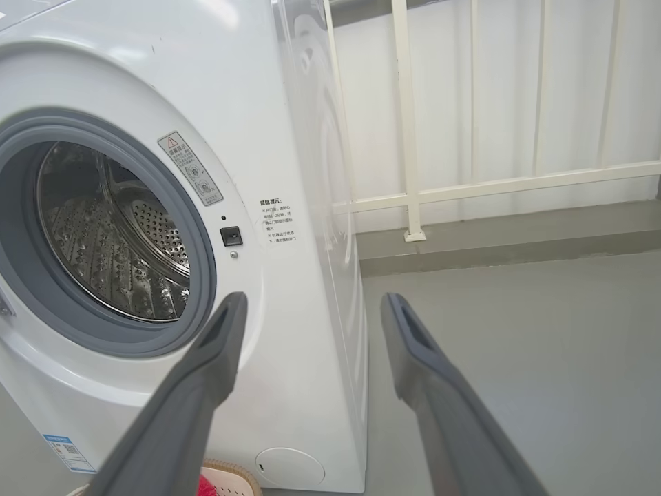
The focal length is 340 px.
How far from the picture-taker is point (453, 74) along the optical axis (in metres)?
0.96

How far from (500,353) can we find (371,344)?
0.26 metres

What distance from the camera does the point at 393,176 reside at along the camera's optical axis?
3.533 feet

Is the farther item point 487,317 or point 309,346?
point 487,317

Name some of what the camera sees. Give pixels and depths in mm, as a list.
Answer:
- white railing [483,188]: 1023 mm

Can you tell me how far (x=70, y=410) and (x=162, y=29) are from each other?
539mm

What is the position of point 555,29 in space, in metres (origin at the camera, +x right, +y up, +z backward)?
(0.575, 0.557, -0.882)

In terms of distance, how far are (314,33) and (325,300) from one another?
29.7 centimetres

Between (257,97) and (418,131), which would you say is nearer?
(257,97)

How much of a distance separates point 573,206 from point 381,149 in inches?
25.69

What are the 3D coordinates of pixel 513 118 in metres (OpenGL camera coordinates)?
(0.516, 0.365, -0.988)

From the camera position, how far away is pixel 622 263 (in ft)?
3.19

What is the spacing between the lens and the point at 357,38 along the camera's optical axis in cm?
93.3

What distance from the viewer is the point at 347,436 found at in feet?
1.39

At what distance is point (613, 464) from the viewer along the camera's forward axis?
1.605 ft

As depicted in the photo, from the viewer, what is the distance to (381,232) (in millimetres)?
1158

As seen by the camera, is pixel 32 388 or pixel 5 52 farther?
pixel 32 388

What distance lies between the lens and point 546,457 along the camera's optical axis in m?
0.52
